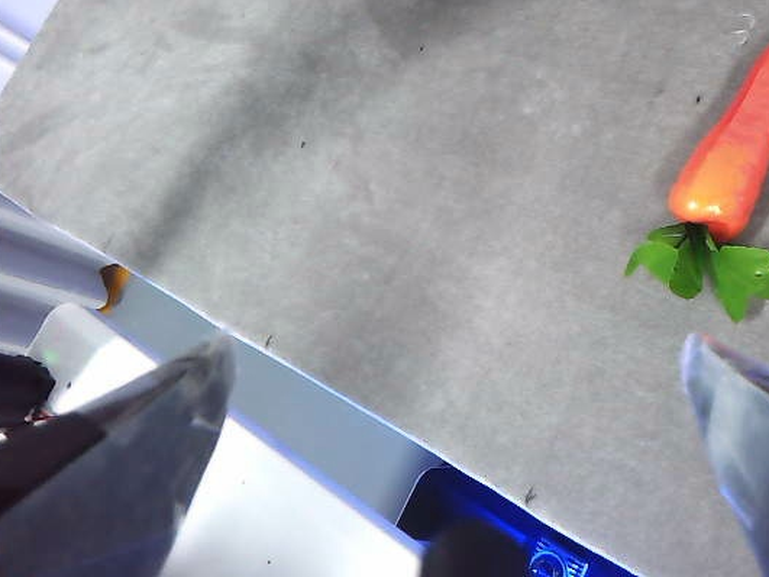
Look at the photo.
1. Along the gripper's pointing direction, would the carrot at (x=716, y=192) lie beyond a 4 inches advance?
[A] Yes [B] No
[A]
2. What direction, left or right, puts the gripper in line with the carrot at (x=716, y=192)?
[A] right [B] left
[A]
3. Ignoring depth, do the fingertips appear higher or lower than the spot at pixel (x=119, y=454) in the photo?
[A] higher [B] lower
[A]
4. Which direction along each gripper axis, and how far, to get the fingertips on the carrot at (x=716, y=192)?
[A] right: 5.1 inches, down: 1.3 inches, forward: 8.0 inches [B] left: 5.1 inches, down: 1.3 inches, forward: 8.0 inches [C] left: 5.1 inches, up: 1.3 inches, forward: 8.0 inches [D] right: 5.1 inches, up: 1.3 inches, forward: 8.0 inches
[A]
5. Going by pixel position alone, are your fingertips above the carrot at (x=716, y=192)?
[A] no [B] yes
[A]
